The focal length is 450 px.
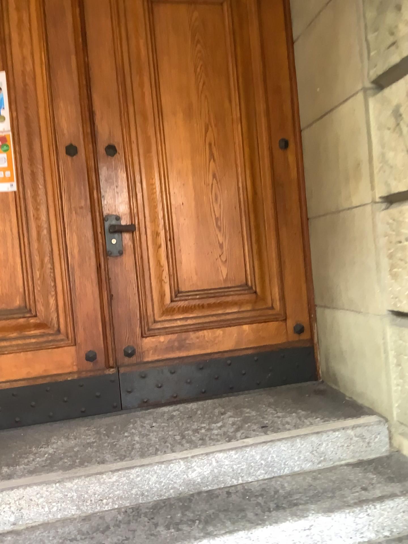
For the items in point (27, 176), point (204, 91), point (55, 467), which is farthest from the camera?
point (204, 91)

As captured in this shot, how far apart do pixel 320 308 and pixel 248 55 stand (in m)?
1.52

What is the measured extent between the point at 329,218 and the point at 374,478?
1256mm

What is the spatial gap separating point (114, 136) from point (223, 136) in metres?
0.61

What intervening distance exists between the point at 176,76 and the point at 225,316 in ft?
4.51

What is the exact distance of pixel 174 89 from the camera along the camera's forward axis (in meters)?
2.52

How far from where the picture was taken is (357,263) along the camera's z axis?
2.18 m

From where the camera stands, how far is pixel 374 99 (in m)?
1.97

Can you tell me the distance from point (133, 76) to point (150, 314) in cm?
130

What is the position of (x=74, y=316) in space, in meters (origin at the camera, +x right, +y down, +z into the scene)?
(-0.68, 0.27, 2.40)

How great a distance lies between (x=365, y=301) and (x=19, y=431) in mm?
1794

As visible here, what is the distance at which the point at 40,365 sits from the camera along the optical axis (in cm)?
236

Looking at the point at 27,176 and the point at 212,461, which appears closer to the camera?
the point at 212,461

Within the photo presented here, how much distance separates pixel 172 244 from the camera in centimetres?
252

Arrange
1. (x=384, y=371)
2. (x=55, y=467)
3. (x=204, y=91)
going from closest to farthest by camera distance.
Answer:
(x=55, y=467)
(x=384, y=371)
(x=204, y=91)

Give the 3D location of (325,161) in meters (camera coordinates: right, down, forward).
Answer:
(0.65, -0.55, 2.40)

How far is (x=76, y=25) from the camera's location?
2.41m

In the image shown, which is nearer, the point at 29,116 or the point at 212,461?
the point at 212,461

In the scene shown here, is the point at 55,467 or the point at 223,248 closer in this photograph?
the point at 55,467

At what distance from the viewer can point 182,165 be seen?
2529mm

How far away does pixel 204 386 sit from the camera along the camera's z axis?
2.53 meters

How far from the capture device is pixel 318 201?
2518mm

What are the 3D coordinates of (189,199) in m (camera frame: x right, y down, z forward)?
(-0.08, -0.37, 2.54)
